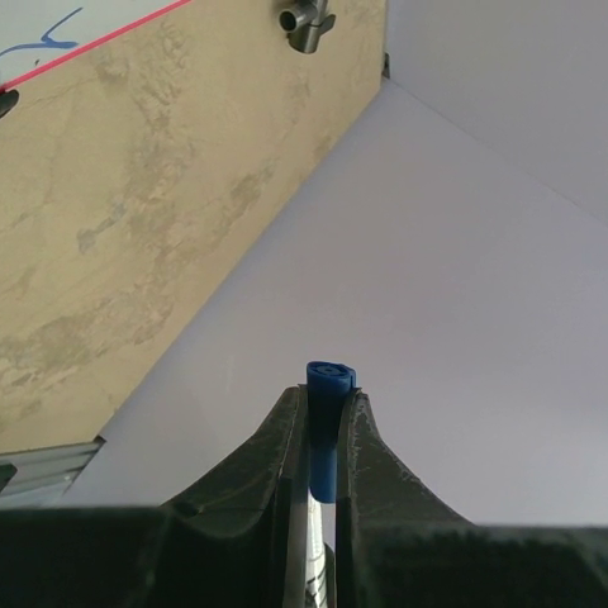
The left/right displacement of the blue marker cap seen at (331, 376) relative to the tool tip is 0.2 centimeters right.
